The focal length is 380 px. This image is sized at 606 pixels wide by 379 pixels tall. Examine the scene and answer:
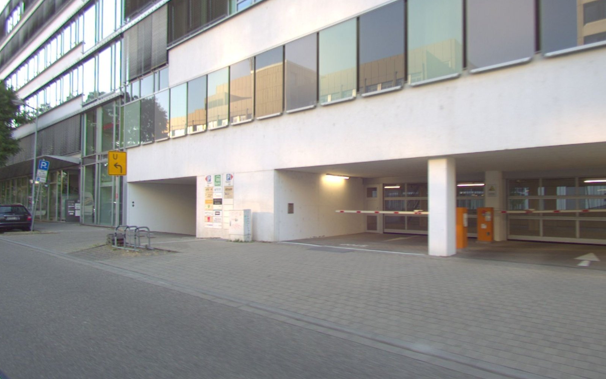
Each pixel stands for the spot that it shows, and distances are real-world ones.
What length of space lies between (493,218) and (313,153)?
6023mm

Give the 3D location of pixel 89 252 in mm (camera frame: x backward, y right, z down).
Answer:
(-10584, -6058, 1734)

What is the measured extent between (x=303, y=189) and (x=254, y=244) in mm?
2903

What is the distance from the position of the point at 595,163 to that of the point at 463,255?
17.9 feet

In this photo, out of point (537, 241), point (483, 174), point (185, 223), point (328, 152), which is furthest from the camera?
point (185, 223)

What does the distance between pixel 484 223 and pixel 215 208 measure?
9.32 meters

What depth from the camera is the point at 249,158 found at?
13.0m

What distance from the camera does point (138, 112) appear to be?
18.3 m

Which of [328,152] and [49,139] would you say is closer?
[328,152]

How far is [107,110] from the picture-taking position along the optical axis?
868 inches

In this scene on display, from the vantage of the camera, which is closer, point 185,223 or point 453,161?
point 453,161

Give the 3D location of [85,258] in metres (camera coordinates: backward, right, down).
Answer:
(-9.49, -5.55, 1.70)

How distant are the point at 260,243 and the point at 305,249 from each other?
7.72 ft

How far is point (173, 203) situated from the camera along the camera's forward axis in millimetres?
21206

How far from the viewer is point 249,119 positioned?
42.4ft

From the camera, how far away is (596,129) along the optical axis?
6.89 metres

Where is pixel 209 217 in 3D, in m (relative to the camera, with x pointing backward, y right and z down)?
(-14.44, -3.62, 1.03)

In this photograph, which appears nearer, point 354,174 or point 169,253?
point 169,253

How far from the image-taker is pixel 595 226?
11300mm

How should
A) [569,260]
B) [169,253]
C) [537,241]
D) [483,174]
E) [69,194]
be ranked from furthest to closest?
[69,194]
[483,174]
[537,241]
[169,253]
[569,260]

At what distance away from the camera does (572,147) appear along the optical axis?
7.93m

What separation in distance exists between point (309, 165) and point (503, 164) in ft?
18.8

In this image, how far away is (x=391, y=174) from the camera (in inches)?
563
